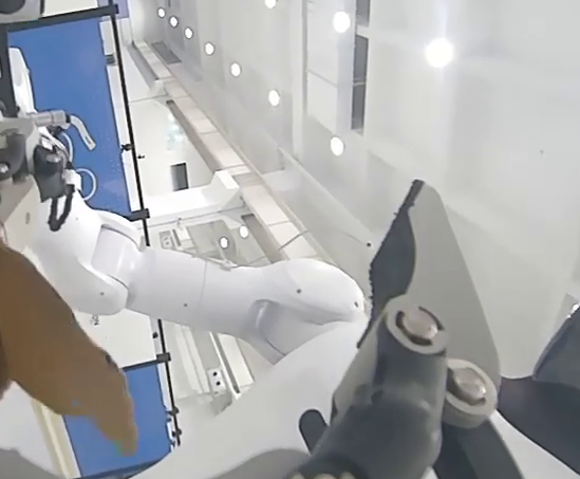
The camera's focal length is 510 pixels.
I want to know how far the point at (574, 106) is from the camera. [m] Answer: about 4.39 m
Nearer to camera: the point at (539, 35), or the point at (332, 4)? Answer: the point at (539, 35)
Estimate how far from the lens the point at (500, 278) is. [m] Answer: about 5.31 m
